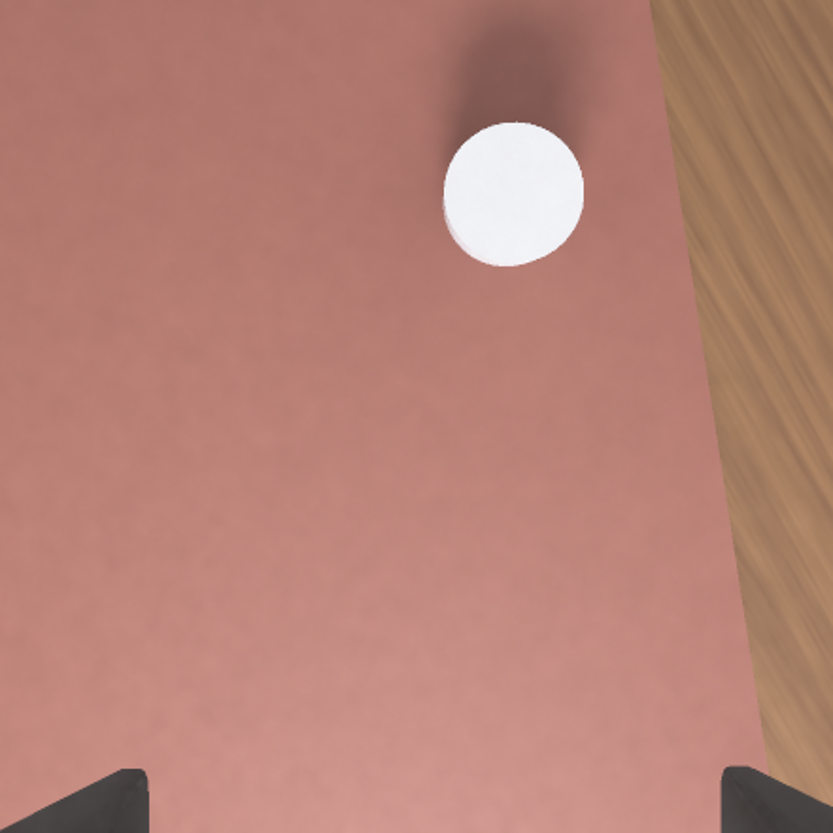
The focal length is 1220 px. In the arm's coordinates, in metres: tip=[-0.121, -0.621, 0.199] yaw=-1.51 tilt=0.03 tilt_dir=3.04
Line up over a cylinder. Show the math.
Cylinder: at (512, 193)
Going straight down, the gripper lands at: (434, 486)
Gap right in the image ~ 0.024 m
Gap up in the image ~ 0.093 m
Image right, in the arm's axes = (cos(yaw), sin(yaw)) = (cos(-1.51), sin(-1.51)) = (0.061, -0.998)
Image up, in the arm's axes = (-sin(yaw), cos(yaw)) = (0.998, 0.061)
Move = gap right * image right + gap up * image up = 0.024 * (0.061, -0.998) + 0.093 * (0.998, 0.061) = (0.094, -0.018) m
Goal = tip + move = (-0.121, -0.621) + (0.094, -0.018) = (-0.027, -0.639) m
Distance to move = sqrt(0.094**2 + (-0.018)**2) = 0.096 m
Already lined up (within 0.02 m)? 0.096 >= 0.02, so no
